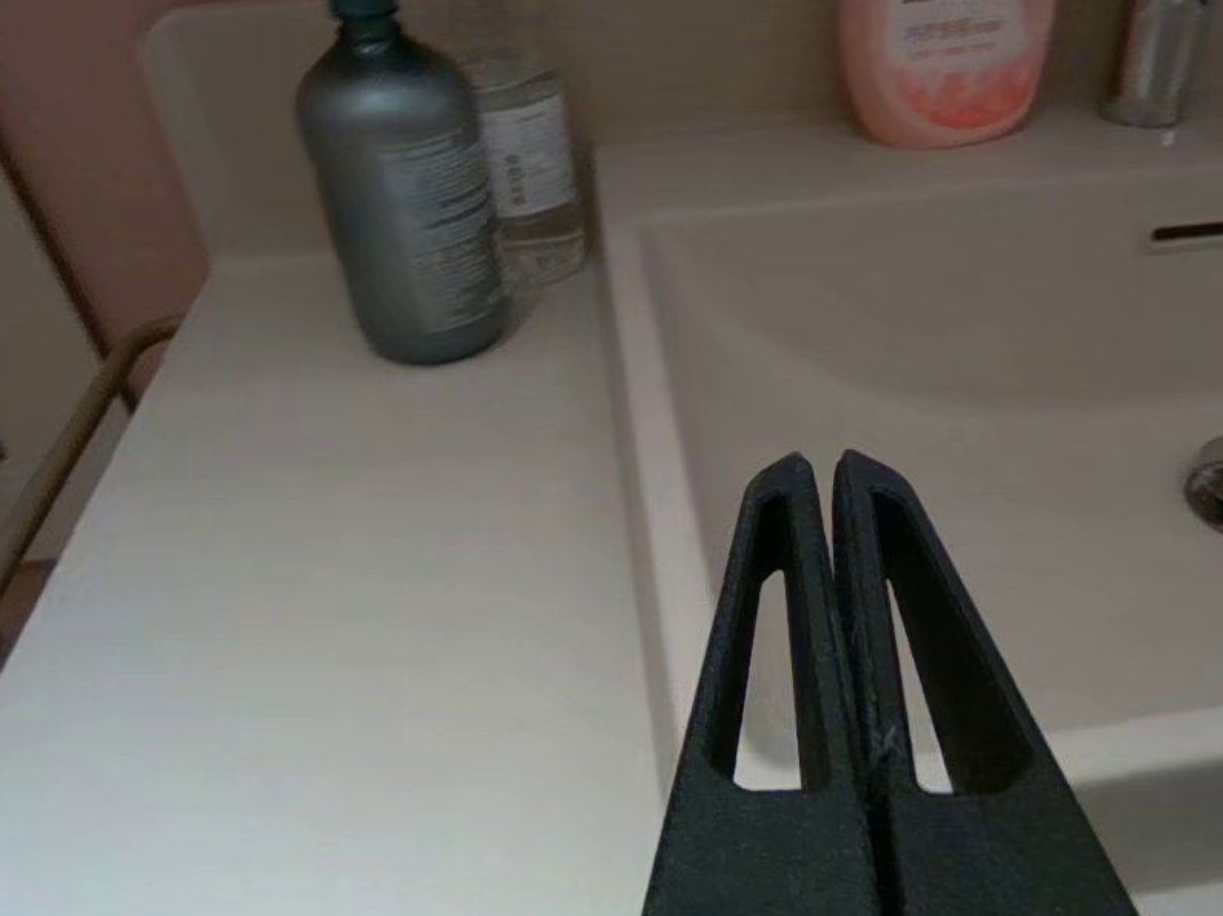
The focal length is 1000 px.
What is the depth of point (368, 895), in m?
0.274
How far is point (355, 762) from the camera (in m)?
0.307
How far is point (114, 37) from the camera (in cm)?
48.7
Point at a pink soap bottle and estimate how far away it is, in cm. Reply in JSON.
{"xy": [949, 23], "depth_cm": 48.0}
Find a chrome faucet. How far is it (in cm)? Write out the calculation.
Location: (1182, 36)
Edges: (1123, 33), (1197, 52)
Size in pixels = √((1197 - 1123)² + (52 - 33)²) = 76 px
Physical size ≈ 3.9 cm
Depth = focal length · physical size / size in pixels = 1000 · 3.9 / 76 = 51.3 cm
